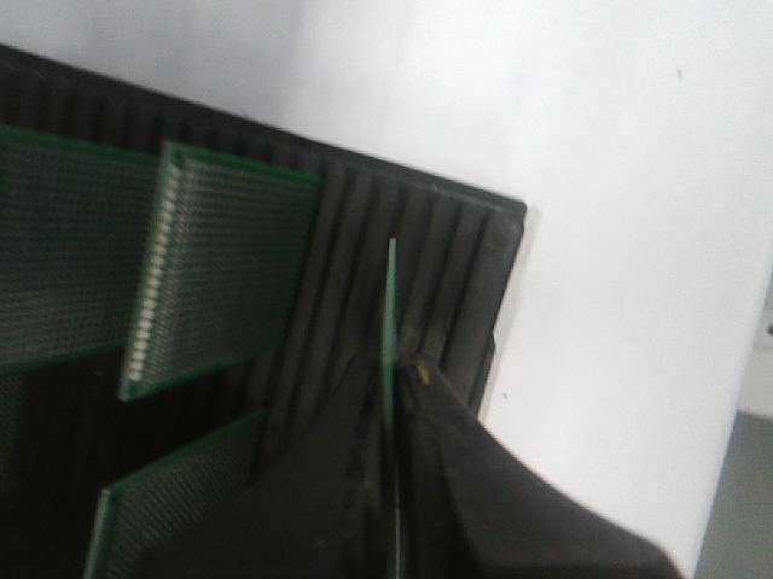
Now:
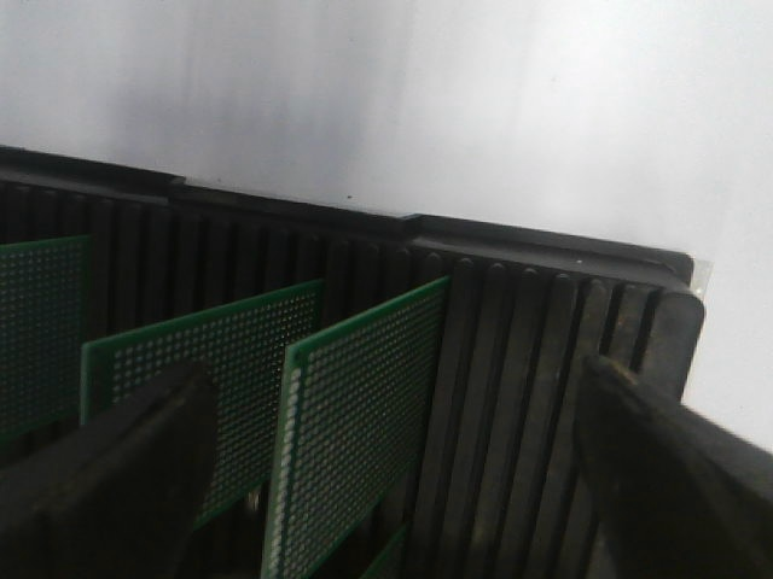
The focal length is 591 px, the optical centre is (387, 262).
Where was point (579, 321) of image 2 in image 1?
[428, 228]
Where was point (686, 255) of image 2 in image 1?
[523, 202]
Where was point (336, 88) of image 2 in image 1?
[245, 15]
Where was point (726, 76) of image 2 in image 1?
[565, 62]
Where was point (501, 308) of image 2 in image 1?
[367, 210]
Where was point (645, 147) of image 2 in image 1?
[499, 109]
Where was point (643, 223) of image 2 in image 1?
[491, 172]
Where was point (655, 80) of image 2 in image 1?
[512, 56]
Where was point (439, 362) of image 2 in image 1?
[308, 257]
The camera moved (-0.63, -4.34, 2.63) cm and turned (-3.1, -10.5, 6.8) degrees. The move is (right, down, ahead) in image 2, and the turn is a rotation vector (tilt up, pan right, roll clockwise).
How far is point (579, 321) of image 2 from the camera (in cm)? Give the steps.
Match in image 1: (428, 228)
Lens distortion: small
Without the rotation = (428, 228) rotated by (3.1, 10.5, -6.8) degrees = (533, 183)
Shift in y = 183 - 321 = -138 px
Pixels from centre = 183 - 262 = -79 px
Depth = (focal length × move down - pixels from centre × move ahead) / shift = (591 × (-4.34) - (-79) × 2.63) / (-138) = (-2564.94 - (-207.77)) / (-138) = -2357.17 / (-138) = 17.1 cm
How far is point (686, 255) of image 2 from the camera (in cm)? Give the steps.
Match in image 1: (523, 202)
Lens distortion: small
Without the rotation = (523, 202) rotated by (3.1, 10.5, -6.8) degrees = (634, 141)
Shift in y = 141 - 255 = -114 px
Pixels from centre = 141 - 262 = -121 px
Depth = (focal length × move down - pixels from centre × move ahead) / shift = (591 × (-4.34) - (-121) × 2.63) / (-114) = (-2564.94 - (-318.23)) / (-114) = -2246.71 / (-114) = 19.7 cm
